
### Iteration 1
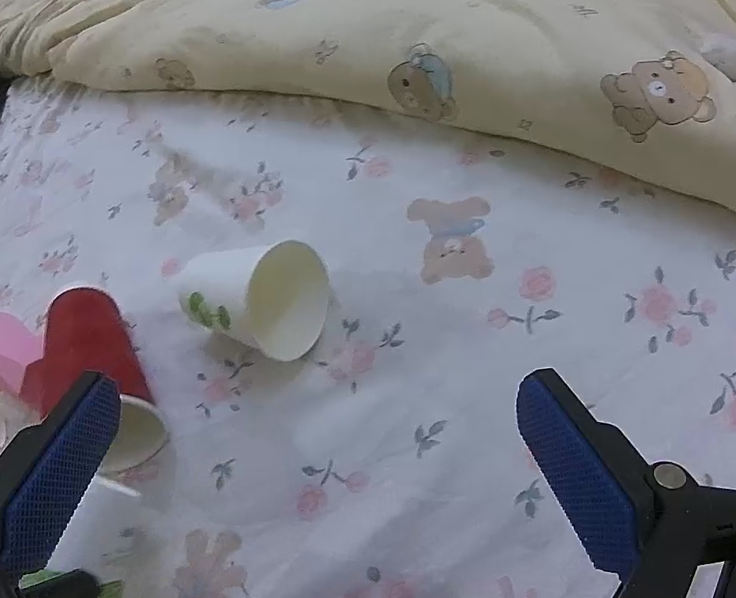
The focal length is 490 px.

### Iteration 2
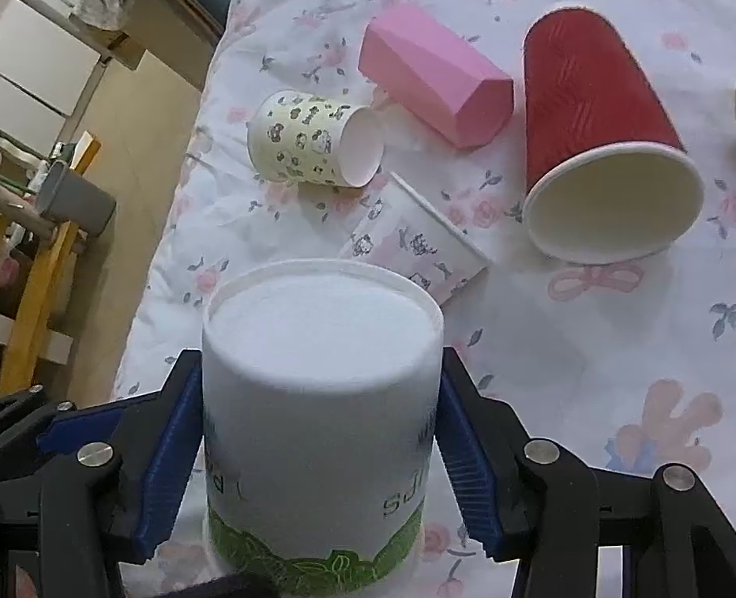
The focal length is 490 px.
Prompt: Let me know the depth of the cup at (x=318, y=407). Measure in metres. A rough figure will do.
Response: 0.09 m

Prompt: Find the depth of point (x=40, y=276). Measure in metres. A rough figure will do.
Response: 1.31 m

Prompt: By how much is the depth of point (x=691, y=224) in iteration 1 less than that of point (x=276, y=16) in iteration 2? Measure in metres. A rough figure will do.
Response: 0.19 m

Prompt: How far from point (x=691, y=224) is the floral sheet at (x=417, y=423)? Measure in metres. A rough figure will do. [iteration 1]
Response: 0.20 m

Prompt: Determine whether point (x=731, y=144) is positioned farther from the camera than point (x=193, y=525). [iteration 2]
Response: no

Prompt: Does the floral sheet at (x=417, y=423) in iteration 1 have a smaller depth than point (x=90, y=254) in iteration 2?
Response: yes

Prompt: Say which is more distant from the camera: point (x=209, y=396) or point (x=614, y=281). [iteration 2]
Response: point (x=614, y=281)

